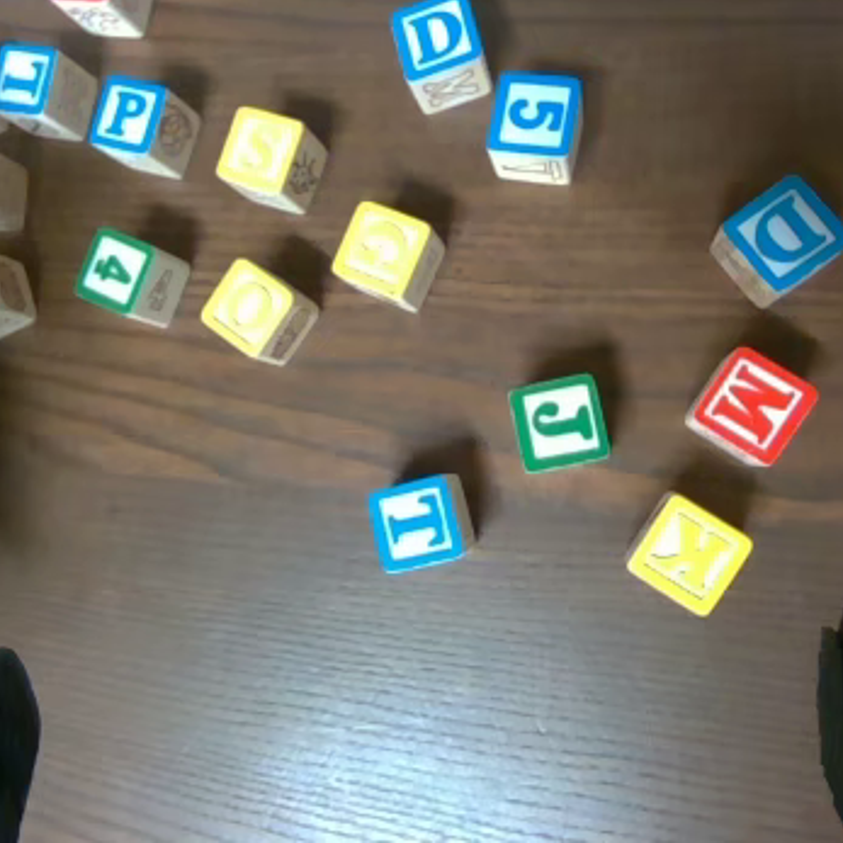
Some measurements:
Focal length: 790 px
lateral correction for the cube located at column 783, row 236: right
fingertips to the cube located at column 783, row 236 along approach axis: 19 centimetres
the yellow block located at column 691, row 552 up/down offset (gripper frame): down 8 centimetres
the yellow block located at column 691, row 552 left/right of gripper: right
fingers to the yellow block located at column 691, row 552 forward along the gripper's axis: 15 centimetres
